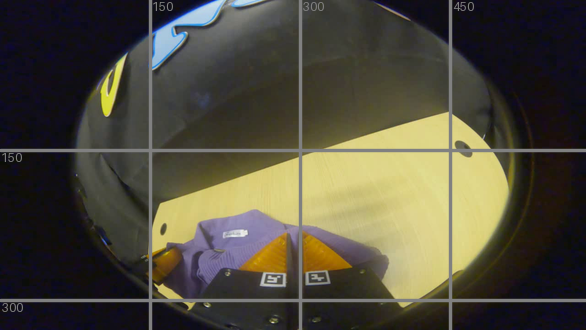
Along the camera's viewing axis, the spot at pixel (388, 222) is 160 mm out.
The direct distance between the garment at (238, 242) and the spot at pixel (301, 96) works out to 300 mm.
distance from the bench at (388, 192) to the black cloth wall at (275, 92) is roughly 255 mm
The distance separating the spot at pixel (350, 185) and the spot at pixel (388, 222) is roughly 94 mm.
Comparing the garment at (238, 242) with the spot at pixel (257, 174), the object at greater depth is the spot at pixel (257, 174).
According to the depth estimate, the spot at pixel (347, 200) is 213 mm from the camera.
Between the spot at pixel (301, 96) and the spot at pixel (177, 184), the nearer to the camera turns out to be the spot at pixel (301, 96).
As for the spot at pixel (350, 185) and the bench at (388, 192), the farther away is the spot at pixel (350, 185).
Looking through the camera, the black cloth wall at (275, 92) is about 209 mm away.
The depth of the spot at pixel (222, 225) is 236 mm.
